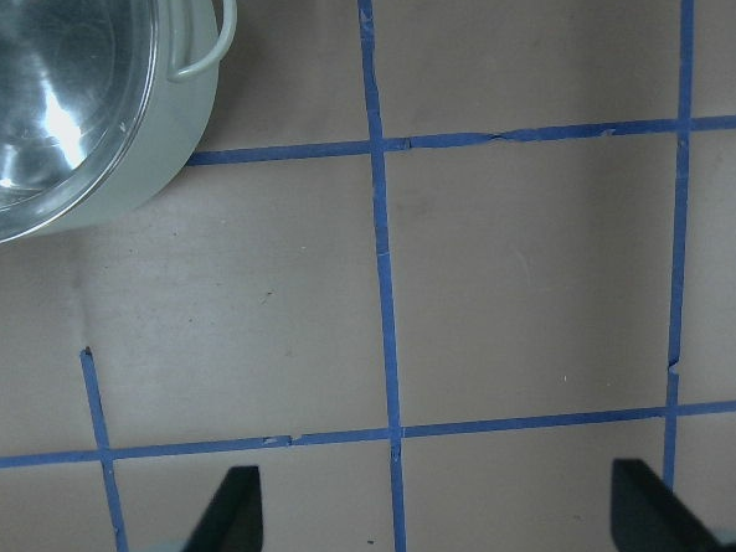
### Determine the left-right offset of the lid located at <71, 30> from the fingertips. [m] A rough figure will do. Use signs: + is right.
-0.22

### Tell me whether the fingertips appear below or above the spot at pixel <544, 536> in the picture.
above

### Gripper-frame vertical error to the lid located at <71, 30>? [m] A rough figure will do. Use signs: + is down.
-0.19

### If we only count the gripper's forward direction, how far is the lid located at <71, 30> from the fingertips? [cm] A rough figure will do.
24

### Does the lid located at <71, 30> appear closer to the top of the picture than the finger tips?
yes

